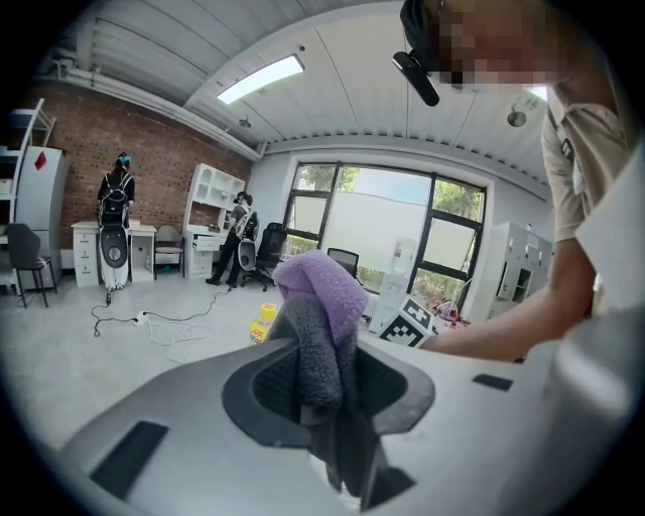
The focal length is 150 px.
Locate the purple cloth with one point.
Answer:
[320, 287]

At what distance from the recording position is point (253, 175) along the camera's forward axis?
125.06 inches

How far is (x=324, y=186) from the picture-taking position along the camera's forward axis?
9.340 feet

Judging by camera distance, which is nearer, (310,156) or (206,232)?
(206,232)

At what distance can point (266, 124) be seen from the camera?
2.142m

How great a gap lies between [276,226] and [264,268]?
33.27 inches

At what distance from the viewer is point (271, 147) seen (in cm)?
281.2

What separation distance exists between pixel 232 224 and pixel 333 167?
2155 millimetres

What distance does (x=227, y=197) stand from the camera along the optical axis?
2.613m

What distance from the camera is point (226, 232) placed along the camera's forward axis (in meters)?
2.849

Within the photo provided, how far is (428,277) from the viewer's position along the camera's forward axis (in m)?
2.169

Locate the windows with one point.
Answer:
[383,238]

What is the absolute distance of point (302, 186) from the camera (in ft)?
9.958

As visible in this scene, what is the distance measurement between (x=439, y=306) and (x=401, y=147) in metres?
2.516

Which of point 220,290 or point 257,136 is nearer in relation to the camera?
point 220,290

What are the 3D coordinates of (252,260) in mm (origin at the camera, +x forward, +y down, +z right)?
(2280, 20, -1144)

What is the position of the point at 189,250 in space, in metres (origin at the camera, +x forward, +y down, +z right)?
(1.965, -0.143, -2.160)

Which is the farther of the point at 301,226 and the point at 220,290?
the point at 301,226

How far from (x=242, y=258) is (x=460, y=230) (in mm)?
3495
